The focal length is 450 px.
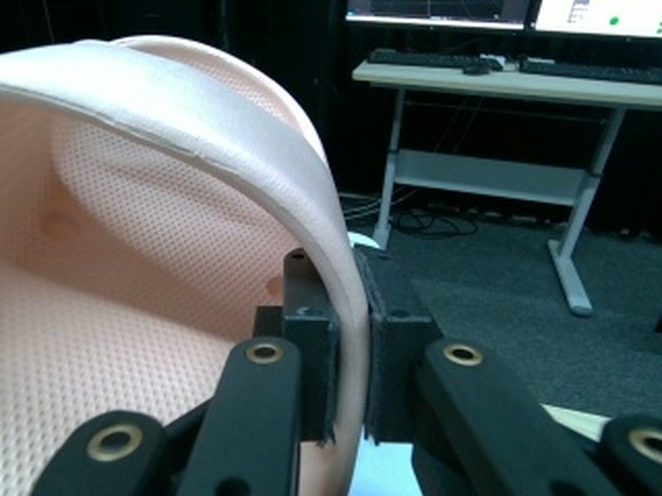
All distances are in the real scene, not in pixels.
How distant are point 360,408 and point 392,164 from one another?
72.55 inches

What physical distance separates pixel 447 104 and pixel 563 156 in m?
0.494

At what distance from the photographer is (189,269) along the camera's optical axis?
16.1 cm

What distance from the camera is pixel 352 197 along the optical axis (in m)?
2.305

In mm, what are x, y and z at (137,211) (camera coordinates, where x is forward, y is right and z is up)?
(160, -72, 13)

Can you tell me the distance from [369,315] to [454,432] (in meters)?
0.027

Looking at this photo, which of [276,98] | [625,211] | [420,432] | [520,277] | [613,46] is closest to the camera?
[420,432]

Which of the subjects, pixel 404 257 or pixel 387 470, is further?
pixel 404 257

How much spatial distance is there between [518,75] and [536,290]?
0.792 m

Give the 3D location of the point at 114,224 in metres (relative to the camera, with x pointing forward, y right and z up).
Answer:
(0.159, -0.079, 0.009)

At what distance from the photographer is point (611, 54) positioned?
1.561 m

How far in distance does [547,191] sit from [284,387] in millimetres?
2000

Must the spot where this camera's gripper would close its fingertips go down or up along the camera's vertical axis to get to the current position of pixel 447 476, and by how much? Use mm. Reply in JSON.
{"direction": "down", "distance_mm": 27}

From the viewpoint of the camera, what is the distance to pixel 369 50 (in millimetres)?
1723

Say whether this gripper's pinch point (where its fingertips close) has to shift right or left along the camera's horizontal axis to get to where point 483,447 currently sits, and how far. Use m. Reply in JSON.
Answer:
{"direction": "right", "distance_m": 0.019}

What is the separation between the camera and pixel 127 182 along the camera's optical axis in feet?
0.521

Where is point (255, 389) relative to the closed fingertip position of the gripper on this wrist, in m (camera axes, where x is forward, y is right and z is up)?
(-0.052, -0.009, -0.013)

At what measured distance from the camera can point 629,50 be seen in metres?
1.547

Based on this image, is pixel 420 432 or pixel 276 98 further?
pixel 276 98

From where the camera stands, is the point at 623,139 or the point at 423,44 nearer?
the point at 423,44

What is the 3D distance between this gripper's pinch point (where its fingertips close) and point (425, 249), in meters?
1.915

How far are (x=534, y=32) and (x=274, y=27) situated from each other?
89.3 centimetres

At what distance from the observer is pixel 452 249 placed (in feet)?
6.560

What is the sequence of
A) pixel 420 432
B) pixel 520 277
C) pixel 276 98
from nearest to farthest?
pixel 420 432, pixel 276 98, pixel 520 277

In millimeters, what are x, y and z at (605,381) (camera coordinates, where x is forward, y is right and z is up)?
(1412, 814, -399)

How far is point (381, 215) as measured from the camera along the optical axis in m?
2.002

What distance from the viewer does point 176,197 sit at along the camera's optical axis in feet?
0.532
